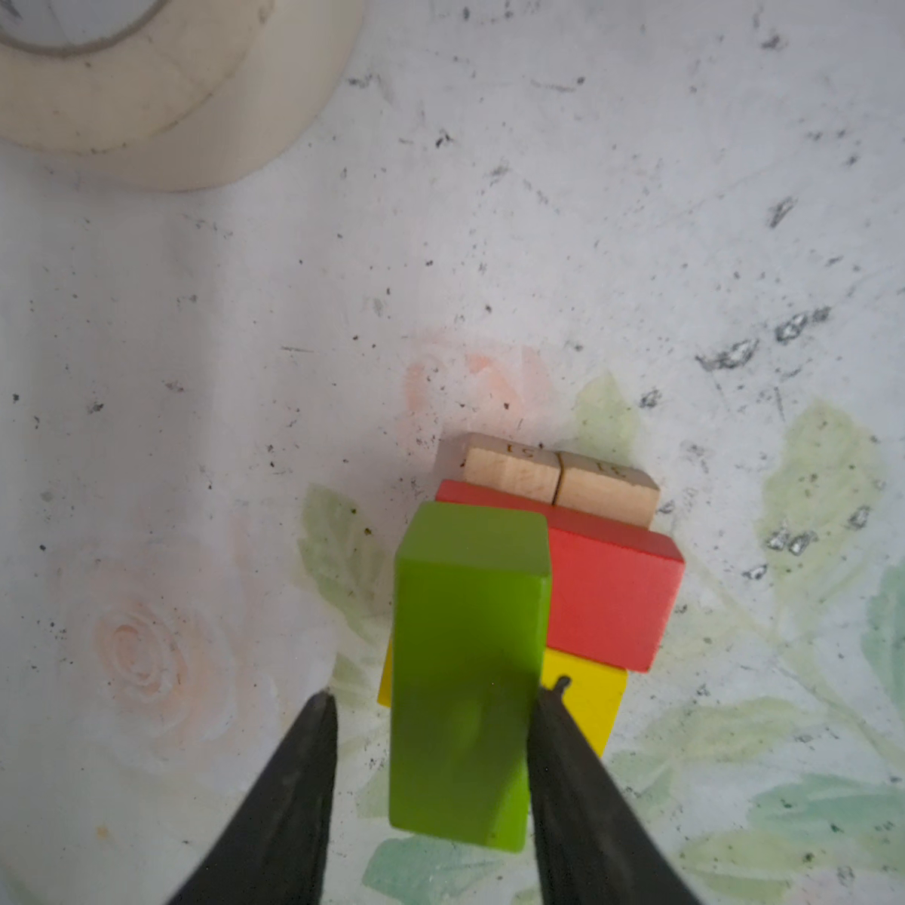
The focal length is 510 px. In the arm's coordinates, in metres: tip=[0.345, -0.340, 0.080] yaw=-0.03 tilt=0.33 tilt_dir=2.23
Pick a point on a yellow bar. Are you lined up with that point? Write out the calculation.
Yellow bar: pixel (590, 698)
Spot straight below the gripper: (436, 705)
Gap right in the picture: about 0.034 m
Gap up in the picture: about -0.018 m
Picture right, in the arm's axes = (cos(yaw), sin(yaw)) = (cos(-0.03), sin(-0.03)) = (1.000, -0.030)
Picture up, in the arm's axes = (-sin(yaw), cos(yaw)) = (0.030, 1.000)
Move = gap right * picture right + gap up * picture up = 0.034 * (1.000, -0.030) + (-0.018) * (0.030, 1.000) = (0.033, -0.019) m
New position = tip + move = (0.345, -0.340) + (0.033, -0.019) = (0.378, -0.359) m
Distance to move = sqrt(0.033^2 + (-0.019)^2) = 0.038 m
Lined up (within 0.02 m)? 0.038 >= 0.02, so no
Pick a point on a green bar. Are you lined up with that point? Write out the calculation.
Green bar: pixel (464, 666)
Spot straight below the gripper: (436, 705)
Gap right in the picture: about 0.006 m
Gap up in the picture: about 0.009 m
Picture right, in the arm's axes = (cos(yaw), sin(yaw)) = (cos(-0.03), sin(-0.03)) = (1.000, -0.030)
Picture up, in the arm's axes = (-sin(yaw), cos(yaw)) = (0.030, 1.000)
Move = gap right * picture right + gap up * picture up = 0.006 * (1.000, -0.030) + 0.009 * (0.030, 1.000) = (0.006, 0.009) m
New position = tip + move = (0.345, -0.340) + (0.006, 0.009) = (0.351, -0.331) m
Distance to move = sqrt(0.006^2 + 0.009^2) = 0.011 m
Lined up (within 0.02 m)? 0.011 < 0.02, so yes
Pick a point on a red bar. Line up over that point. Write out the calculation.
Red bar: pixel (605, 587)
Spot straight below the gripper: (436, 705)
Gap right in the picture: about 0.035 m
Gap up in the picture: about 0.011 m
Picture right, in the arm's axes = (cos(yaw), sin(yaw)) = (cos(-0.03), sin(-0.03)) = (1.000, -0.030)
Picture up, in the arm's axes = (-sin(yaw), cos(yaw)) = (0.030, 1.000)
Move = gap right * picture right + gap up * picture up = 0.035 * (1.000, -0.030) + 0.011 * (0.030, 1.000) = (0.035, 0.010) m
New position = tip + move = (0.345, -0.340) + (0.035, 0.010) = (0.380, -0.330) m
Distance to move = sqrt(0.035^2 + 0.010^2) = 0.036 m
Already lined up (within 0.02 m)? 0.036 >= 0.02, so no
